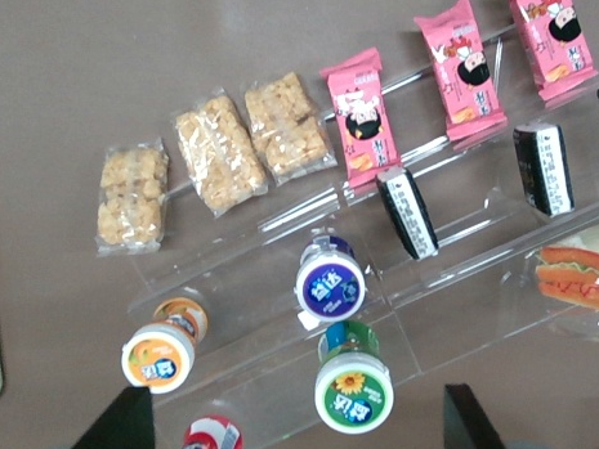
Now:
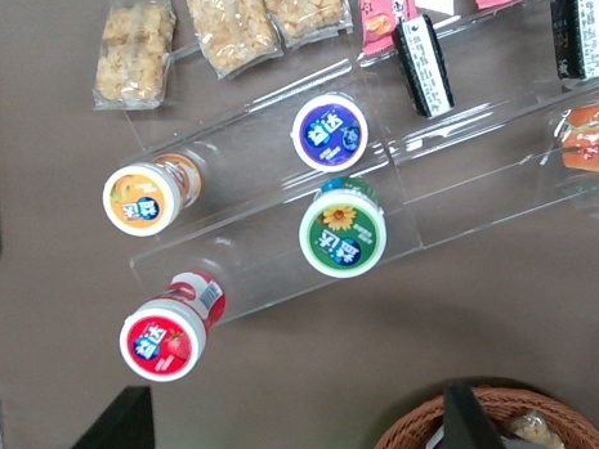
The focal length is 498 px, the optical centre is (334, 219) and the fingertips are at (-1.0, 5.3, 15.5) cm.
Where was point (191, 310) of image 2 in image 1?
out of view
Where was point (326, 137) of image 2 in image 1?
[328, 292]
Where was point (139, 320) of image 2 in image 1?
out of view
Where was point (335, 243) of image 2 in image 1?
[348, 405]
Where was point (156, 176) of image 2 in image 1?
[171, 339]
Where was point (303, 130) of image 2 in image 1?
[306, 288]
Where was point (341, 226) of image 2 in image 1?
[353, 390]
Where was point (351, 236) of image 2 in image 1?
[362, 397]
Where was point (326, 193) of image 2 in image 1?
[335, 356]
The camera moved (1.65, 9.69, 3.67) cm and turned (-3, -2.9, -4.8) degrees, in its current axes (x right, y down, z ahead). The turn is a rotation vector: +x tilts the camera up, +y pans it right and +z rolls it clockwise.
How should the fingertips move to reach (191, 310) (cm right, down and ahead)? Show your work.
Same point in image 1: out of view, so can't triangulate
Estimated depth ≈ 34.3 cm
Right of the camera = (x − centre x) × depth ÷ focal length = (191 − 334) × 34.3 ÷ 498 = -9.8 cm
Down from the camera = (y − centre y) × depth ÷ focal length = (310 − 219) × 34.3 ÷ 498 = 6.3 cm
Offset = (right, down, depth) − fingertips = (-9.8, 6.3, 34.3) − (-1.0, 5.3, 15.5) = (-8.8, 1.0, 18.8) cm
Would the fingertips close on that exact spot? no
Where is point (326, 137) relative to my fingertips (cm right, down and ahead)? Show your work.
Same point in image 1: (328, 292)
Lens distortion: small
Without the rotation = (328, 292) rotated by (3, 2.9, 4.8) degrees = (348, 266)
Disparity in y = 266 − 137 = 129 px
Pixels from centre = 266 − 219 = 47 px
Depth = (focal length × move down − pixels from centre × move ahead) ÷ disparity = (498 × 9.69 − 47 × 3.67) ÷ 129 = (4825.62 − 172.49) ÷ 129 = 4653.13 ÷ 129 = 36.1 cm
Right of the camera = (x − centre x) × depth ÷ focal length = (326 − 334) × 36.1 ÷ 498 = -0.6 cm
Down from the camera = (y − centre y) × depth ÷ focal length = (137 − 219) × 36.1 ÷ 498 = -5.9 cm
Offset = (right, down, depth) − fingertips = (-0.6, -5.9, 36.1) − (-1.0, 5.3, 15.5) = (0.4, -11.2, 20.6) cm
Would the fingertips close on that exact spot? no
